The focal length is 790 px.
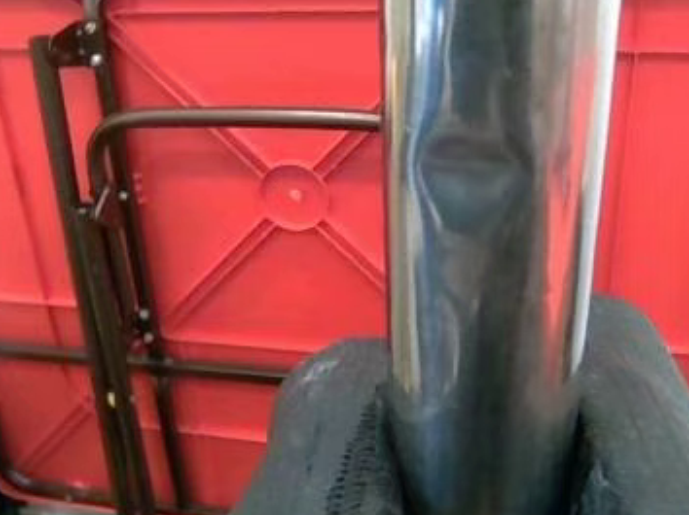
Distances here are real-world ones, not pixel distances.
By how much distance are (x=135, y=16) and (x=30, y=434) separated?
56.1 centimetres

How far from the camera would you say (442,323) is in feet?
0.213

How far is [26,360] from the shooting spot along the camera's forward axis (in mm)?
955

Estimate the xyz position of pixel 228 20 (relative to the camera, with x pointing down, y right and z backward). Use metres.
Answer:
(-0.215, -0.104, -0.708)

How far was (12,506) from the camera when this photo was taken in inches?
45.79

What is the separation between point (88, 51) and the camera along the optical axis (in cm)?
72.7

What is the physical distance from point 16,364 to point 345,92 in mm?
537

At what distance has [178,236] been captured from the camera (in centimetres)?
82.8

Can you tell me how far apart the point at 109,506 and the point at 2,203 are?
0.405m

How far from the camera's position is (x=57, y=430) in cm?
99.4

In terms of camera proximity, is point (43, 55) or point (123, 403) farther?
point (123, 403)

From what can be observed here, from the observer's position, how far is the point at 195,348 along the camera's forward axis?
0.888 meters

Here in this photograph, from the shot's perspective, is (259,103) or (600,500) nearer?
(600,500)

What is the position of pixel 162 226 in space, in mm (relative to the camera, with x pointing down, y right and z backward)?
(-33, -188, -827)

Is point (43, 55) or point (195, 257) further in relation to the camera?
point (195, 257)

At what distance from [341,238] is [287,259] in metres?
0.065

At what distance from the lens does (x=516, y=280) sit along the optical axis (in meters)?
0.063
